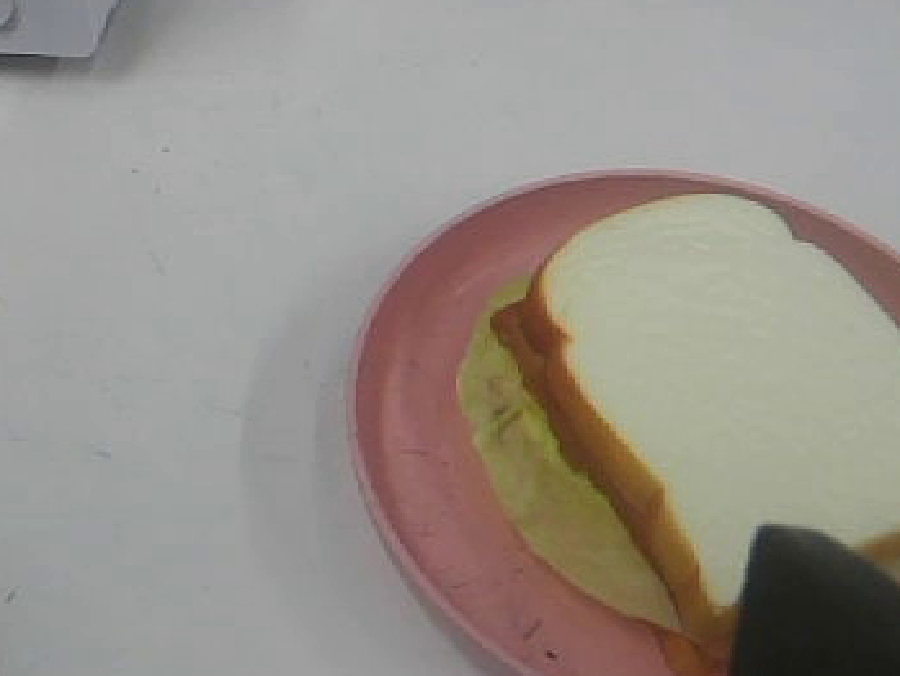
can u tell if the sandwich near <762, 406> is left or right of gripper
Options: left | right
right
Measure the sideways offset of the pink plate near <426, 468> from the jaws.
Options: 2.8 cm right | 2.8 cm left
2.8 cm right
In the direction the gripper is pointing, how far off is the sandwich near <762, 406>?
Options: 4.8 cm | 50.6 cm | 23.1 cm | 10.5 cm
23.1 cm
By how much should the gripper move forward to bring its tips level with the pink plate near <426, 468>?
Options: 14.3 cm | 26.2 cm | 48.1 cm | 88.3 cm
26.2 cm
